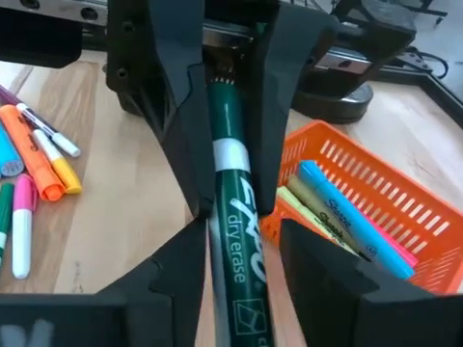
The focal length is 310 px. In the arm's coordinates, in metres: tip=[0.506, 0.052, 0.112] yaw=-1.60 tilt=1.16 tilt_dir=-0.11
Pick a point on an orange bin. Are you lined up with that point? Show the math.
Orange bin: at (431, 229)
Going straight down, the gripper lands at: (244, 228)
Error right in the picture ≈ 0.182 m
Error up in the picture ≈ 0.080 m
Picture right, in the arm's axes = (cos(yaw), sin(yaw)) = (cos(-1.60), sin(-1.60)) = (-0.029, -1.000)
Picture up, in the arm's axes = (-sin(yaw), cos(yaw)) = (1.000, -0.029)
Move = error right * picture right + error up * picture up = 0.182 * (-0.029, -1.000) + 0.080 * (1.000, -0.029) = (0.075, -0.184) m
Target = tip + move = (0.506, 0.052) + (0.075, -0.184) = (0.581, -0.132) m
Length of the move = sqrt(0.075^2 + (-0.184)^2) = 0.199 m
Lined up (within 0.02 m)? 0.199 >= 0.02, so no
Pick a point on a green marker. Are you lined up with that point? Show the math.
Green marker: at (3, 211)
Going straight down, the gripper lands at: (244, 228)
Error right in the picture ≈ -0.143 m
Error up in the picture ≈ 0.076 m
Picture right, in the arm's axes = (cos(yaw), sin(yaw)) = (cos(-1.60), sin(-1.60)) = (-0.029, -1.000)
Picture up, in the arm's axes = (-sin(yaw), cos(yaw)) = (1.000, -0.029)
Move = error right * picture right + error up * picture up = -0.143 * (-0.029, -1.000) + 0.076 * (1.000, -0.029) = (0.080, 0.141) m
Target = tip + move = (0.506, 0.052) + (0.080, 0.141) = (0.586, 0.193) m
Length of the move = sqrt(0.080^2 + 0.141^2) = 0.162 m
Lined up (within 0.02 m)? 0.162 >= 0.02, so no
